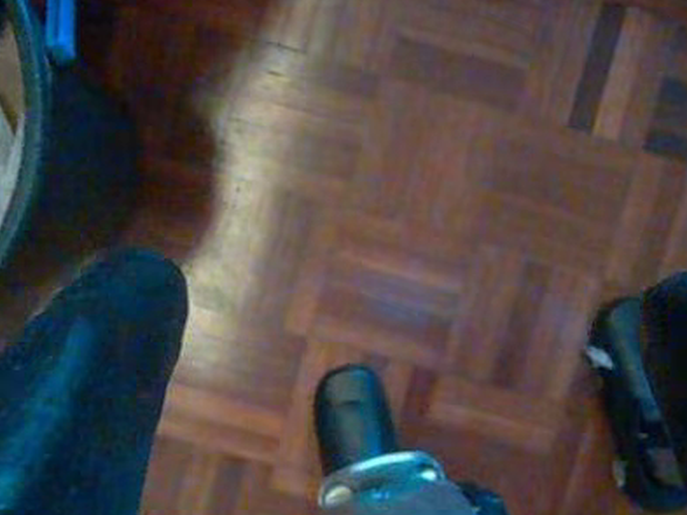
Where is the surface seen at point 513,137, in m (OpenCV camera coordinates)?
(0.154, -0.109, 0.634)

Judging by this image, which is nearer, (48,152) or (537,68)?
(48,152)

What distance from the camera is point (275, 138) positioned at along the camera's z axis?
2.084 ft

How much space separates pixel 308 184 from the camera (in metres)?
0.636

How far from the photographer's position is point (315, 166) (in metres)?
0.635

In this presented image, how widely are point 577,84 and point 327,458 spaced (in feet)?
1.316

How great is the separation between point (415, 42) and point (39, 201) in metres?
0.372

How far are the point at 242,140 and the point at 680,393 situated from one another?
1.887ft

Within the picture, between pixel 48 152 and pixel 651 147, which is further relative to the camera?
pixel 651 147

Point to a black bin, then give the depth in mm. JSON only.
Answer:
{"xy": [63, 16], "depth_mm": 398}

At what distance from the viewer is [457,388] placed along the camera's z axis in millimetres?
641

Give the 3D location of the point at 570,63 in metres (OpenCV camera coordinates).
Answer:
(0.206, -0.176, 0.632)

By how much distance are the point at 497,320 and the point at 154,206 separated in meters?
0.327

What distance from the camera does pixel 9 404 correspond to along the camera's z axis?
0.062 meters

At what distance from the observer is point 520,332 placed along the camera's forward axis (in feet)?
2.096

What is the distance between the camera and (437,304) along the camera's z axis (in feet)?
2.096

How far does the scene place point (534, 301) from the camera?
638 millimetres
